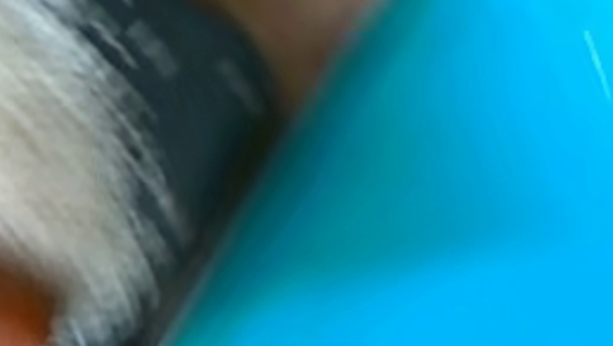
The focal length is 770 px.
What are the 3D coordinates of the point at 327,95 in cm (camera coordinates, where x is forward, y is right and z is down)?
(22.3, 0.7, -2.2)

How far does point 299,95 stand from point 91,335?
0.094m

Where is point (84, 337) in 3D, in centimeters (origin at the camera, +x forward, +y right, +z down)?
(24.5, -6.3, 4.8)

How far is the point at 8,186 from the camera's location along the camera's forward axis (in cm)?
23.2

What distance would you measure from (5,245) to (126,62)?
0.205ft

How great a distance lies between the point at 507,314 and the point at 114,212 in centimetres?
12.0

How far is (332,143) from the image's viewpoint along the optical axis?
225 mm

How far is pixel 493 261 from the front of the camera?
23.1 centimetres

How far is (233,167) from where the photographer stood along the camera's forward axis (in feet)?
0.753

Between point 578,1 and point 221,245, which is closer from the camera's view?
point 578,1

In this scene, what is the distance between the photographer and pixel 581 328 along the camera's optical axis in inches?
9.25

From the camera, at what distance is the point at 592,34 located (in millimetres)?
209

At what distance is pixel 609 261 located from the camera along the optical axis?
228 millimetres

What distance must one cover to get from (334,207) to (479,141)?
0.153ft

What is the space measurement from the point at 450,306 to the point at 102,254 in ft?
0.337

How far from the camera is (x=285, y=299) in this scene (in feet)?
0.786

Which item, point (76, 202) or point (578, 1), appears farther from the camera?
point (76, 202)

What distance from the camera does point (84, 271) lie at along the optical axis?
239mm

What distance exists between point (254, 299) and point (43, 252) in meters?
0.060

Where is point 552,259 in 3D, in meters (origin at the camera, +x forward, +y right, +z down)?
(0.229, 0.076, 0.027)

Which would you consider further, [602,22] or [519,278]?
[519,278]
